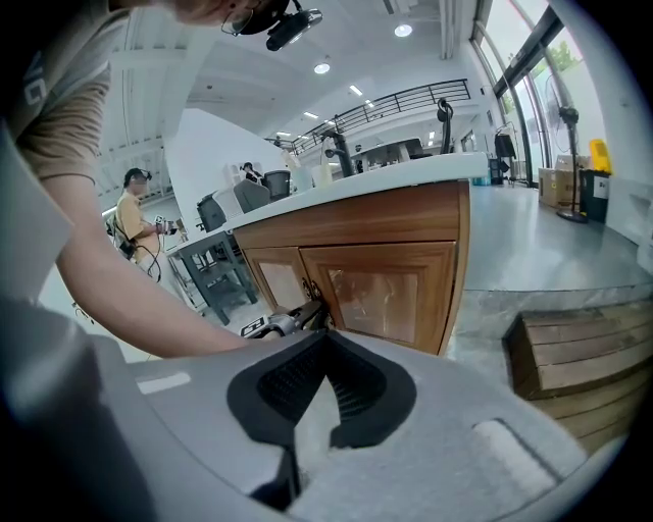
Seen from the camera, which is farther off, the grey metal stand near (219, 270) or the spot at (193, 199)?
spot at (193, 199)
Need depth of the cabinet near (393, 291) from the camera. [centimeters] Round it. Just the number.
25
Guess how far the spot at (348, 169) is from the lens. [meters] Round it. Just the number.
0.50
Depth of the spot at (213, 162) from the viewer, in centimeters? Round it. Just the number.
260
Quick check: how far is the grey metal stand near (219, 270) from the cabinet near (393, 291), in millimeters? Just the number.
1423
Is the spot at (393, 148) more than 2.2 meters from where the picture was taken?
No.
